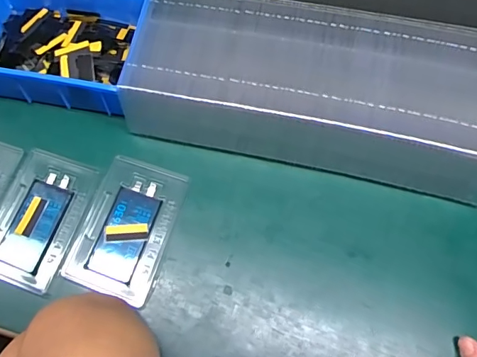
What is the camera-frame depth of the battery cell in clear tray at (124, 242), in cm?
42.6
